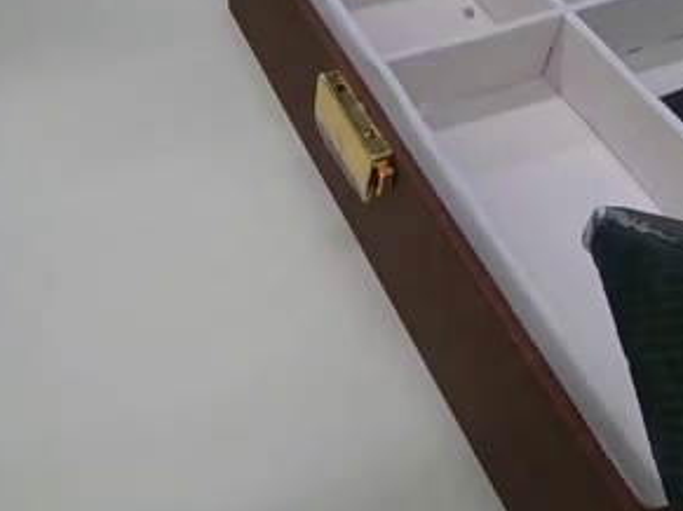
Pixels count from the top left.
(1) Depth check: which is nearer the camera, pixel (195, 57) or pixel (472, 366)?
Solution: Pixel (472, 366).
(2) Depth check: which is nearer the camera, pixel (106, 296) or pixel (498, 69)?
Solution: Pixel (106, 296).
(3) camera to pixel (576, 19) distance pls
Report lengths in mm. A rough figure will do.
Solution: Around 283 millimetres.
